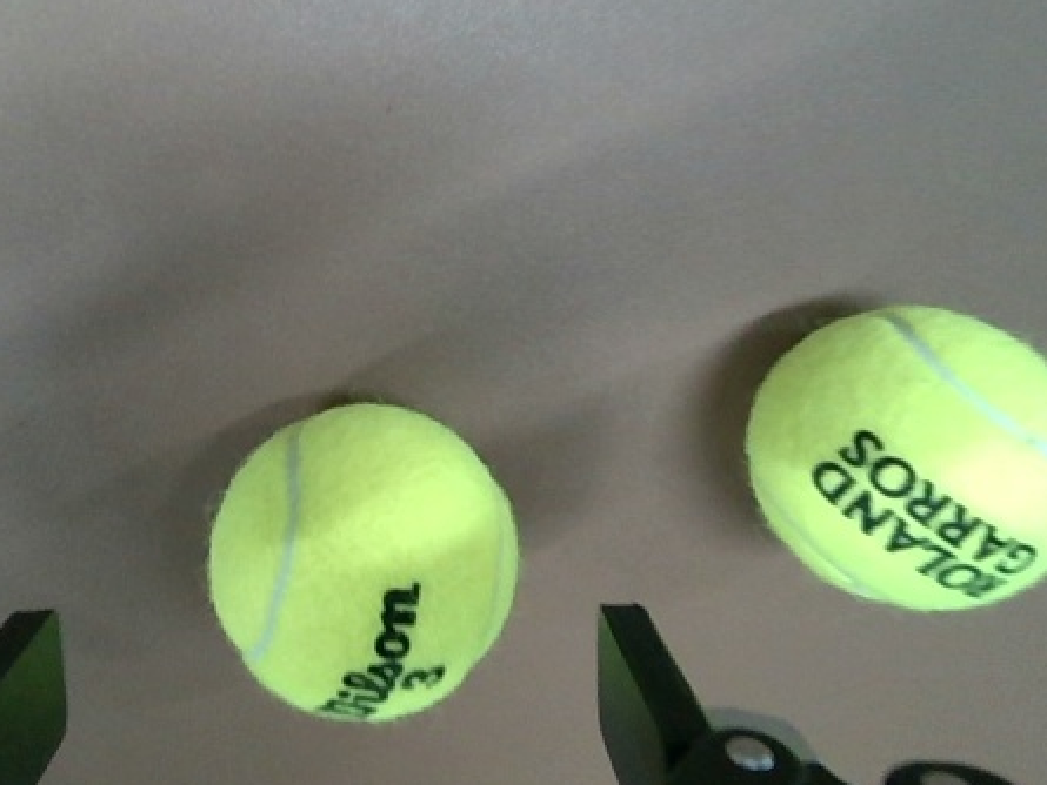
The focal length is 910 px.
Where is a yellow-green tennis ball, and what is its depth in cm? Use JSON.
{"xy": [363, 548], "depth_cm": 17.6}
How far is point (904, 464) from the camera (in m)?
0.18
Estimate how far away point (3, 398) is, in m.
0.22
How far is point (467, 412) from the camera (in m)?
0.23
